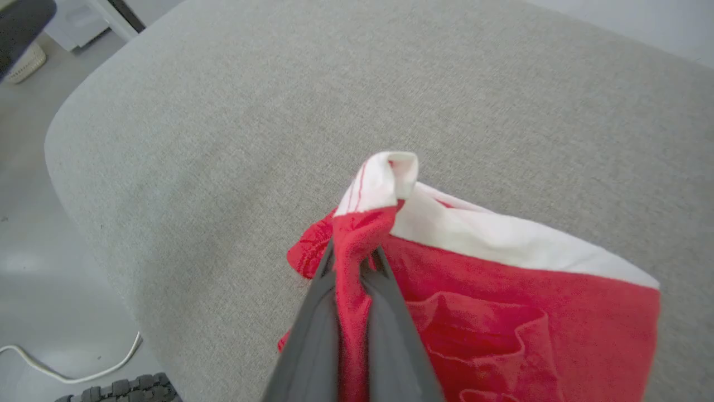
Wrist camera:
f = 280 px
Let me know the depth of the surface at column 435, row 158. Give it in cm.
It's roughly 19.1 cm from the lens.
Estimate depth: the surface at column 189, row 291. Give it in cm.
20.0 cm, roughly.
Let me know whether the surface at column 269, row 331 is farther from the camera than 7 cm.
Yes
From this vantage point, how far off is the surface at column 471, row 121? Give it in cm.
Somewhere near 19.8 cm.
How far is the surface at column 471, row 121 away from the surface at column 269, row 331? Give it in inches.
Looks like 7.9 in.
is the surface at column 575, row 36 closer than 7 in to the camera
No
